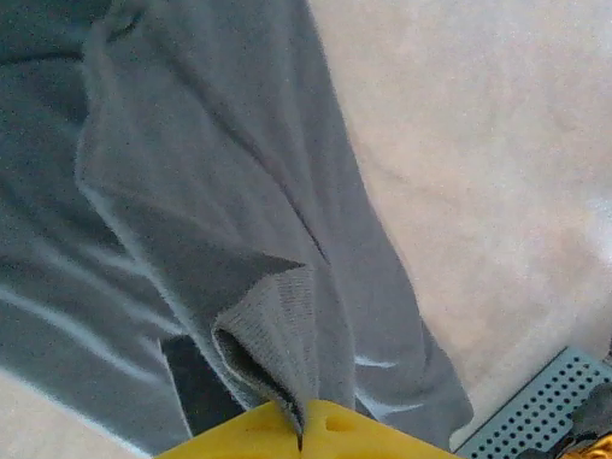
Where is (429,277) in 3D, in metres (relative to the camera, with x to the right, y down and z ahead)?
(0.116, 0.046, 0.445)

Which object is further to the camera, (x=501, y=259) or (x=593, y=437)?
(x=593, y=437)

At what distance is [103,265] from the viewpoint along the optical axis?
269 millimetres

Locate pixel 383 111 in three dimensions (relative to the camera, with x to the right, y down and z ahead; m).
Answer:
(0.053, -0.080, 0.326)

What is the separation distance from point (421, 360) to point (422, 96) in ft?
0.87

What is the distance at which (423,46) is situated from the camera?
319mm

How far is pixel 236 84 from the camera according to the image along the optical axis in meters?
0.26

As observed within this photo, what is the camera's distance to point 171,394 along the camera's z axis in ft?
1.13

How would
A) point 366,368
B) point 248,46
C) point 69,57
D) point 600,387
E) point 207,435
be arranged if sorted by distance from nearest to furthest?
point 207,435 < point 69,57 < point 248,46 < point 366,368 < point 600,387

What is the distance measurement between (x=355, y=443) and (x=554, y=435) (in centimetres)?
71.0

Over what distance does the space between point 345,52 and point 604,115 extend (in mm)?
325

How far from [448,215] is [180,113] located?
26.0 cm

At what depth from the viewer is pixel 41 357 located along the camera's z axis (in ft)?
0.91

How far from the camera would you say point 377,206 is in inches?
14.40

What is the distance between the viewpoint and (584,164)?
0.50 meters

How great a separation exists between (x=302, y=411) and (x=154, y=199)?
0.572ft

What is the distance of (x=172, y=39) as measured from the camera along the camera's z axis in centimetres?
23.0

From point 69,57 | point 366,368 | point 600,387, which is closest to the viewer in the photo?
point 69,57

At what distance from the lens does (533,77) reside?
0.39 metres

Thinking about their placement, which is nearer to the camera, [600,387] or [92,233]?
[92,233]

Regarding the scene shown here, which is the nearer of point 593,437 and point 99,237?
point 99,237

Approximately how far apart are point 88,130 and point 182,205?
0.185 ft

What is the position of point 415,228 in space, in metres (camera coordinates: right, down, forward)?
(0.092, -0.001, 0.401)
